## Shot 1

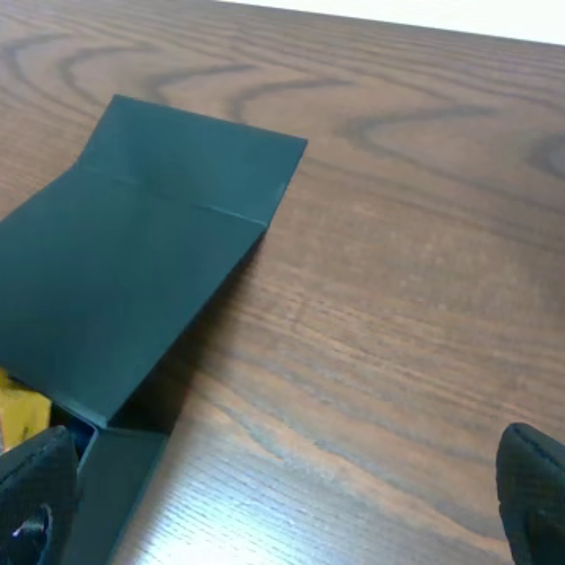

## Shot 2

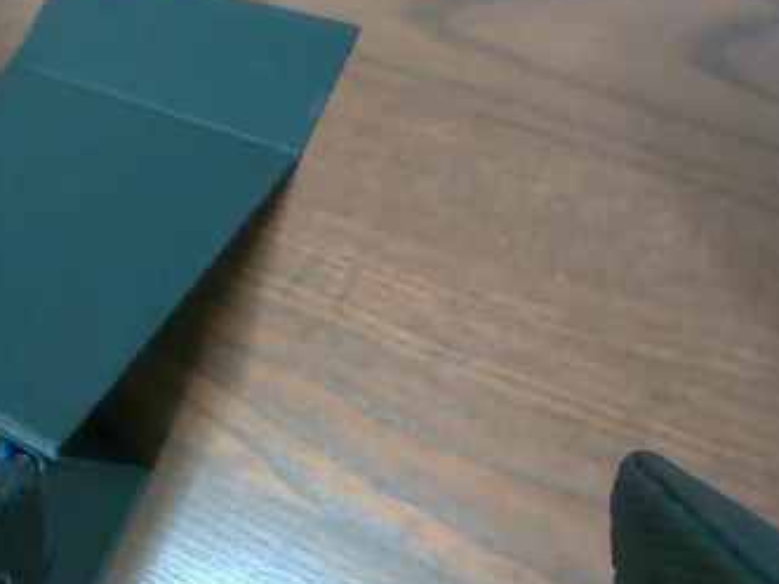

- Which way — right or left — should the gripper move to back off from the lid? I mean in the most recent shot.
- right
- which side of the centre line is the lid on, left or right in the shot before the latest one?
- left
